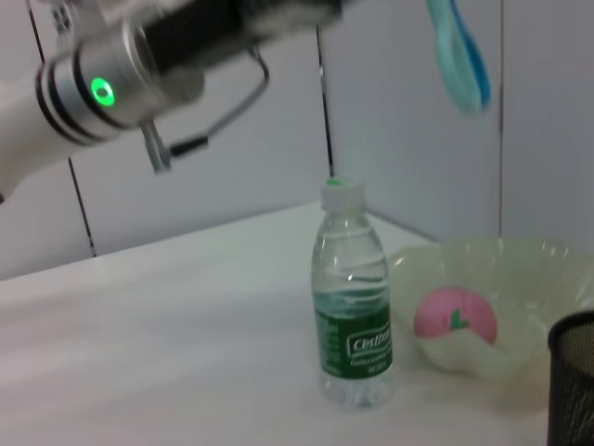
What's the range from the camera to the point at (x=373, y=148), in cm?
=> About 85.4 centimeters
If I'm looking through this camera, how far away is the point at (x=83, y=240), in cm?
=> About 84.2 centimeters
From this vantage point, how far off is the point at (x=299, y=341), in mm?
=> About 541 millimeters
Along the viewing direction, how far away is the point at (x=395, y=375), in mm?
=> About 477 millimeters
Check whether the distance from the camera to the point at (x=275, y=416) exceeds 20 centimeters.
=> Yep
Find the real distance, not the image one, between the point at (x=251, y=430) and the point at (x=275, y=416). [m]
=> About 0.022 meters
